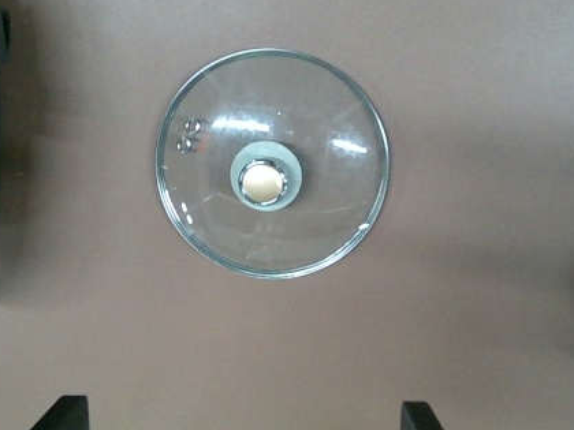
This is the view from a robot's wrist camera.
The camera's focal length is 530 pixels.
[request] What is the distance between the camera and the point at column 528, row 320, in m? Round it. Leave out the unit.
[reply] 0.59
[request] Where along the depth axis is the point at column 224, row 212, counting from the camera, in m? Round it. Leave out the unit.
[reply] 0.57
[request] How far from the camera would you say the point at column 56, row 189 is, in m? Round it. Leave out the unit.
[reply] 0.57
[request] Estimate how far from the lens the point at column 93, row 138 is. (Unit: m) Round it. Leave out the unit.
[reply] 0.56
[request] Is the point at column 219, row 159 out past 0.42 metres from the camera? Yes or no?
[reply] yes
